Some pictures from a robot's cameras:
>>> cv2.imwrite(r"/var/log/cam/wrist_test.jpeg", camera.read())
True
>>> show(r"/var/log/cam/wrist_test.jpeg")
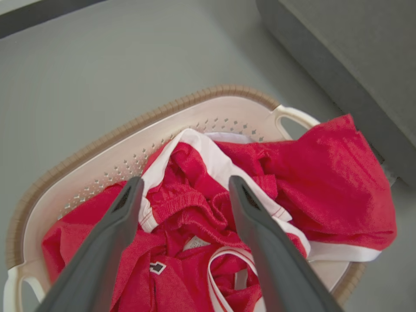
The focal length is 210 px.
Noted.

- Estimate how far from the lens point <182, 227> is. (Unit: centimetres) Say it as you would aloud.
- twenty-two centimetres
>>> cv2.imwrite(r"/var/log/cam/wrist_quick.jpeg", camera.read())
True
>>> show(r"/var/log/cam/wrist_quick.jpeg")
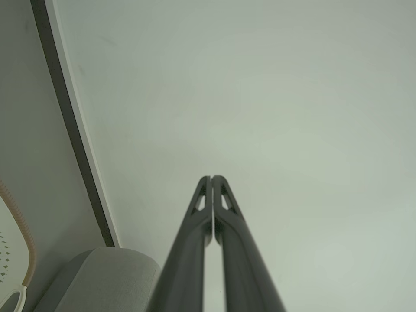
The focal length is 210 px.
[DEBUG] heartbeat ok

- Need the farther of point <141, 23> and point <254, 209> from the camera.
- point <254, 209>
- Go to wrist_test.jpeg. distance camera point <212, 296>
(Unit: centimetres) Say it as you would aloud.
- eighteen centimetres
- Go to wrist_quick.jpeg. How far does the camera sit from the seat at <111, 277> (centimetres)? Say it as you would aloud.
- sixty centimetres
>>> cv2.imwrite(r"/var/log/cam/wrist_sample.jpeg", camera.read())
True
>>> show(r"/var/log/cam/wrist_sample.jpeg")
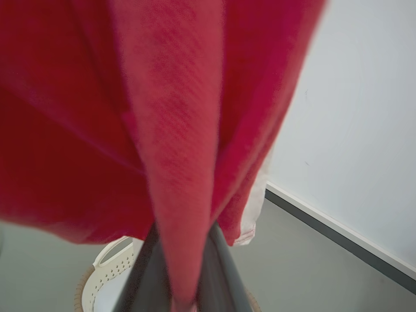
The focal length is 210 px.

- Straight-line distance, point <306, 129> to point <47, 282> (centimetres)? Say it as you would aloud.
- eighty centimetres
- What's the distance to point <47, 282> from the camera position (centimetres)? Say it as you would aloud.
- forty-seven centimetres
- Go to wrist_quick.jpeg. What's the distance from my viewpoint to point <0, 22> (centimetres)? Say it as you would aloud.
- forty-seven centimetres
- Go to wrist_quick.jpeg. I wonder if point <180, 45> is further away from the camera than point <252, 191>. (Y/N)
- N
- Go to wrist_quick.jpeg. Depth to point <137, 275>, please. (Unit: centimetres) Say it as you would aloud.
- sixty-one centimetres
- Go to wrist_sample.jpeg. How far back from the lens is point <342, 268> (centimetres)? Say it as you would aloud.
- fifty-seven centimetres
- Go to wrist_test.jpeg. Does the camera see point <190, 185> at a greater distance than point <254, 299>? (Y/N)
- Y
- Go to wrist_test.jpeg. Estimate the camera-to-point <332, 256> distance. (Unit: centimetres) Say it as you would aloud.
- twenty-one centimetres
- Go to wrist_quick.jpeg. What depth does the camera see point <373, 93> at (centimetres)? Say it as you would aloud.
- sixty-one centimetres
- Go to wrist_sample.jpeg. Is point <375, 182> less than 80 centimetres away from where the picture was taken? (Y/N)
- Y
